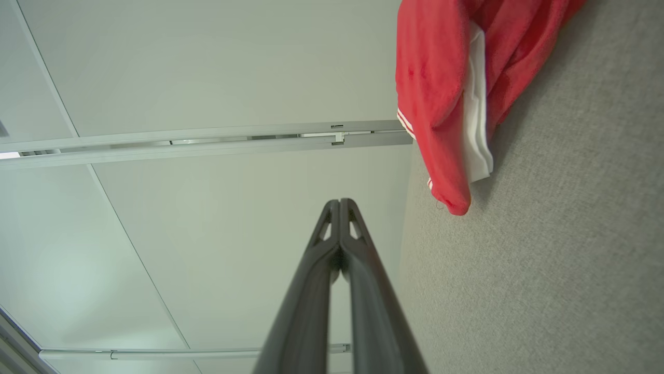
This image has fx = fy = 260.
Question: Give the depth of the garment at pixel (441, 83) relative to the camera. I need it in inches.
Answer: It's about 6.1 inches away.

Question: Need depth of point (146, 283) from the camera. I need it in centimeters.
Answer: Its depth is about 85.0 centimeters.

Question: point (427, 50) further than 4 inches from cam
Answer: yes

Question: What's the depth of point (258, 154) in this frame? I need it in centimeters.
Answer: Somewhere near 64.6 centimeters.

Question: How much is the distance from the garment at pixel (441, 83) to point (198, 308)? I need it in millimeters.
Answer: ~1066 millimeters

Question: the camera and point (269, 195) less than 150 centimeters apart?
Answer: yes

